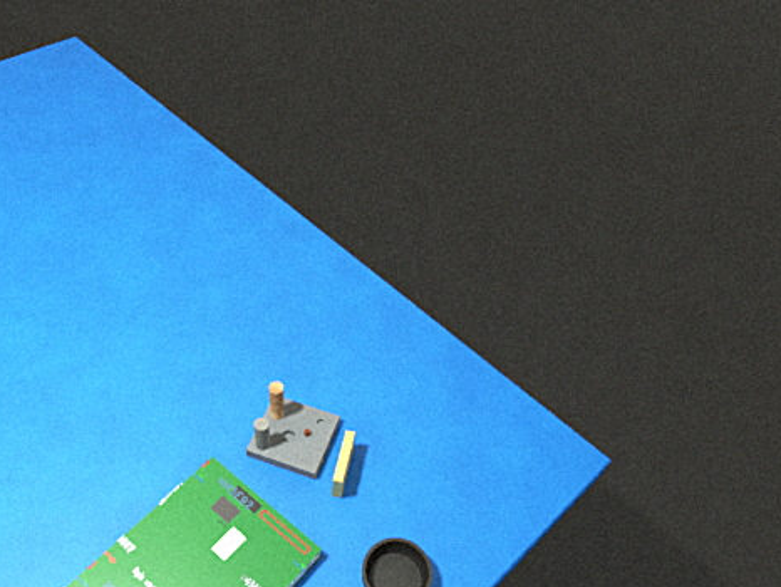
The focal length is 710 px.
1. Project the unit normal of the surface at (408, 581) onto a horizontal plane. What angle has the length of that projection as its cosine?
Approximately 90 degrees
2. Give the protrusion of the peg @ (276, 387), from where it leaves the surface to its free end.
Approximately 49 millimetres
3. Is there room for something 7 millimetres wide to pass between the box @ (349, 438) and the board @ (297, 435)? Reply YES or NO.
YES
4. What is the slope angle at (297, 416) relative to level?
Approximately 0 degrees
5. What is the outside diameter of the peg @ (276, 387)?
Approximately 15 millimetres
